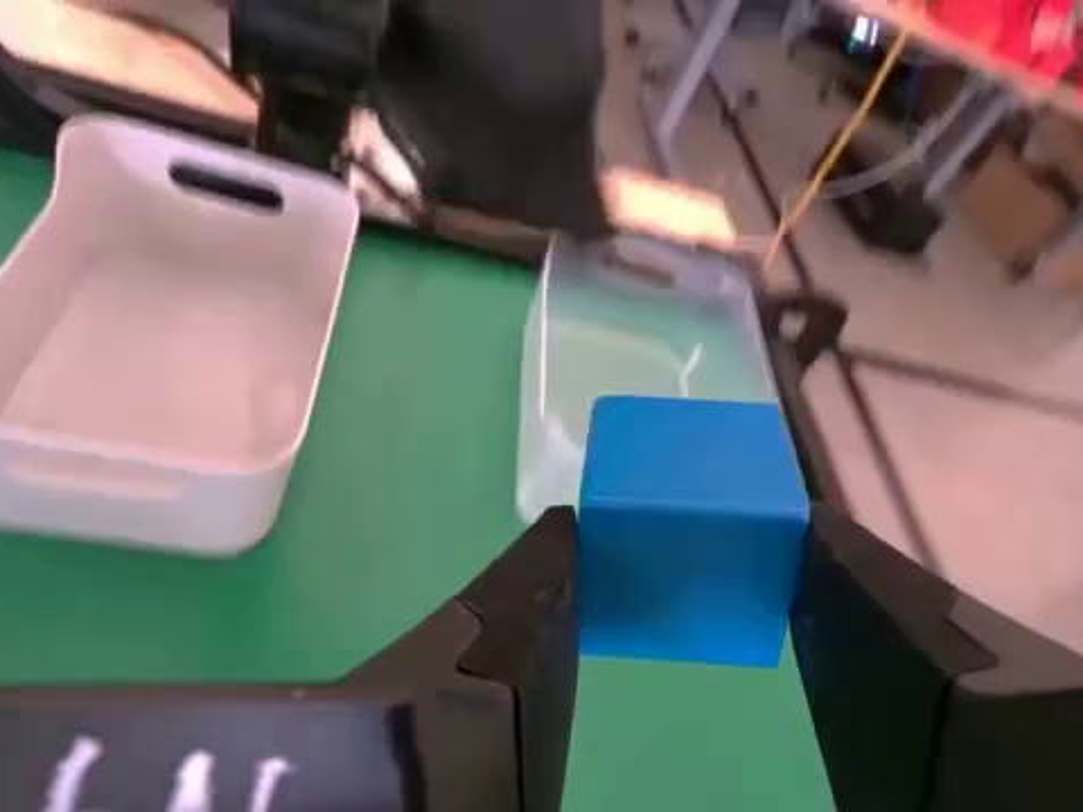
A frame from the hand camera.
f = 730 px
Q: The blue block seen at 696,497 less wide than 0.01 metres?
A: no
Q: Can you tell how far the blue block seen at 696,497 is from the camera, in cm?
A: The camera is 8.9 centimetres from the blue block seen at 696,497.
